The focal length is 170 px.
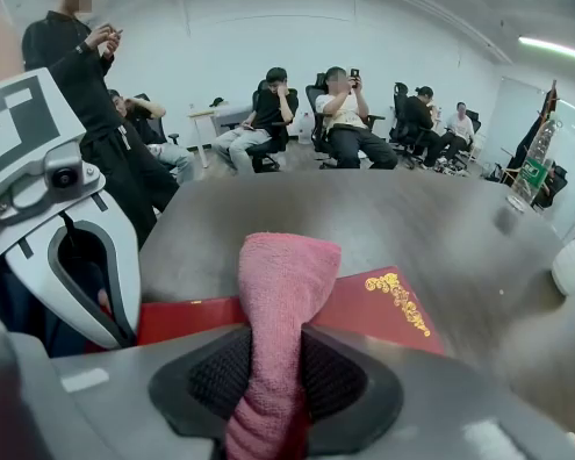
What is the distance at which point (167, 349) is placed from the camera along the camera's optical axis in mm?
60

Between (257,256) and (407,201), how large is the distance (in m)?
0.32

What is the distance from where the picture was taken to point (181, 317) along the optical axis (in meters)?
0.11

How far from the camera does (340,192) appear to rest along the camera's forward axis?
0.31m

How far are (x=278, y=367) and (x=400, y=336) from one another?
0.08 m

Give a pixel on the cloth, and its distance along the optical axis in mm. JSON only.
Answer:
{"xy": [286, 277], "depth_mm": 105}

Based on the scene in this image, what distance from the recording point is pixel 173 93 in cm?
215.9

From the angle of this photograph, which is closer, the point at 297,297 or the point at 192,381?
the point at 192,381

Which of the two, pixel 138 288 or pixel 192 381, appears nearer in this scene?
pixel 192 381

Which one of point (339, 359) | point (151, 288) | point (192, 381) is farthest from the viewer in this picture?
point (151, 288)

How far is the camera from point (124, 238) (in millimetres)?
101

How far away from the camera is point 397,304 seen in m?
0.11

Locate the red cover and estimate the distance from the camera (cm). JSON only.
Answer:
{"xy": [387, 301], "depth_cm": 11.7}

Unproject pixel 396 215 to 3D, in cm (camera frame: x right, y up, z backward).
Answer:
(17.9, 2.5, -26.4)

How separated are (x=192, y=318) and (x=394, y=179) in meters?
0.44

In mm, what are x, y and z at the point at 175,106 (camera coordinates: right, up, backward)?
(-1833, 2122, -2294)

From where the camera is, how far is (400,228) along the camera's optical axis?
242 mm

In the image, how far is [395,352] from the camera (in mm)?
64

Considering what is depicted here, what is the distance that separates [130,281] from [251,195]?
0.24 m
